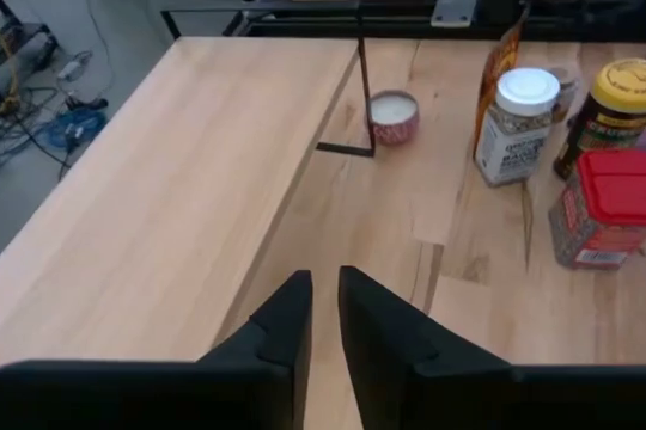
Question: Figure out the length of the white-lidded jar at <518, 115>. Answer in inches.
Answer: Probably 4.2 in.

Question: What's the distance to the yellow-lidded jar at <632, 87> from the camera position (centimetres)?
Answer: 28.5 cm, roughly.

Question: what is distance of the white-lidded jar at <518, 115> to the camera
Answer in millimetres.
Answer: Approximately 312 mm.

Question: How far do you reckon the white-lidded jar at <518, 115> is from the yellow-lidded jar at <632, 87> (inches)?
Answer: Roughly 3.0 in.

